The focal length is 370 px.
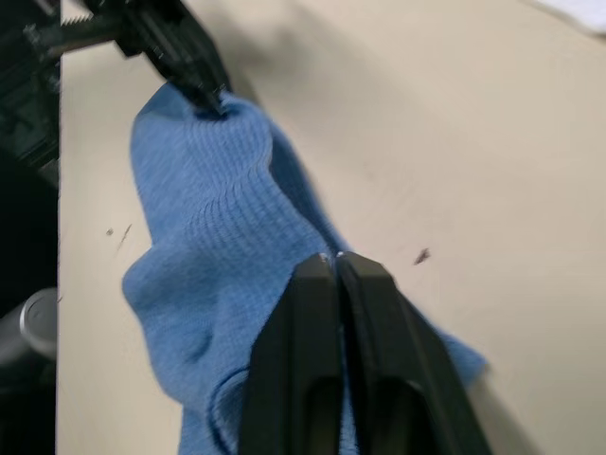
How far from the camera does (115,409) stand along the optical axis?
148 mm

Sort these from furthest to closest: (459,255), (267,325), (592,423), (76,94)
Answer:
(76,94), (459,255), (592,423), (267,325)

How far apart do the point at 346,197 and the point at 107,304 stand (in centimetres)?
12.4

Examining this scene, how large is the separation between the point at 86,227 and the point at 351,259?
0.596 ft

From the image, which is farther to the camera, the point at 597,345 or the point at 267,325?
the point at 597,345

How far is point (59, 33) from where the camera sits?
184mm

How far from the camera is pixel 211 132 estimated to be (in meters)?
0.182

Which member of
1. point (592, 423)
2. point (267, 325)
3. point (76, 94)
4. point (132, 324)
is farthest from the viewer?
point (76, 94)

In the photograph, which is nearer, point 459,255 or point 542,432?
point 542,432

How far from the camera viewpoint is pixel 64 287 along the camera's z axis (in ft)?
0.628

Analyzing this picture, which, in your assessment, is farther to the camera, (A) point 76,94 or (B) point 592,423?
(A) point 76,94

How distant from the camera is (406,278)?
134 mm

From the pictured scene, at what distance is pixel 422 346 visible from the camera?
64 millimetres

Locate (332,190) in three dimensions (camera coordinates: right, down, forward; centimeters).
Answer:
(1.4, -1.6, 16.4)

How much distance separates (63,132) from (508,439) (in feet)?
1.040

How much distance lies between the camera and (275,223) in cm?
13.7

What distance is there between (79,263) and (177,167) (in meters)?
0.077

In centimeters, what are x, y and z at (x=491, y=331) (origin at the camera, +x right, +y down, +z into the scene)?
(6.1, 3.4, 11.8)

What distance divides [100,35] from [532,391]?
9.89 inches

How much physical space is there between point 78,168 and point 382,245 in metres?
0.209

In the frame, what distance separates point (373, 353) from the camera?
0.061 metres

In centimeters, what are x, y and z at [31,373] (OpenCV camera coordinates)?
(-22.4, 12.1, 30.3)

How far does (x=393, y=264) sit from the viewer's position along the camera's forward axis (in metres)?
0.138
